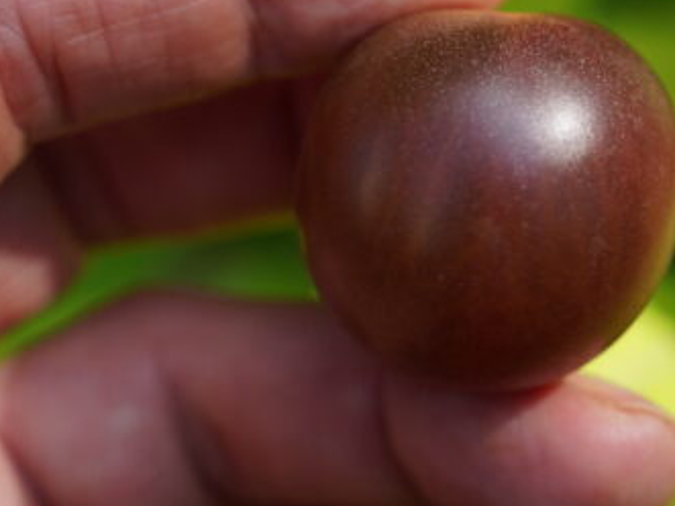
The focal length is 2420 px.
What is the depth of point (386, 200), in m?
0.21
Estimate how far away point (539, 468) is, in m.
0.23
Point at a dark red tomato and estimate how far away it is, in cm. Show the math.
Location: (490, 192)
Edges: (310, 270), (673, 115)
Size in pixels = √((673 - 310)² + (270 - 115)²) = 395 px
Real size ≈ 3.4 cm
Depth = focal length · real size / size in pixels = 2420 · 3.4 / 395 = 20.8 cm
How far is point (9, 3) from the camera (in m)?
0.22
